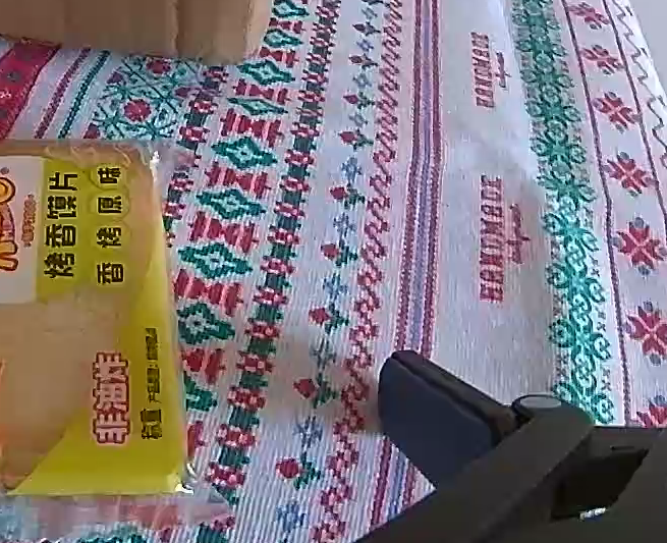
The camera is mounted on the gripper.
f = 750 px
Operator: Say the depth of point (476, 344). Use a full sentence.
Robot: Looking through the camera, point (476, 344) is about 6.9 inches away.
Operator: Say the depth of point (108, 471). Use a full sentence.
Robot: Looking through the camera, point (108, 471) is about 5.0 inches away.
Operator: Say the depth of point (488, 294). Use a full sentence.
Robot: Looking through the camera, point (488, 294) is about 7.3 inches away.
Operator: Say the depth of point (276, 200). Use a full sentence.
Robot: Looking through the camera, point (276, 200) is about 7.4 inches away.
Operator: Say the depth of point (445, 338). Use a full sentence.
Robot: Looking through the camera, point (445, 338) is about 6.9 inches away.
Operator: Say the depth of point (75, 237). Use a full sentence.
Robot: Looking through the camera, point (75, 237) is about 5.6 inches away.
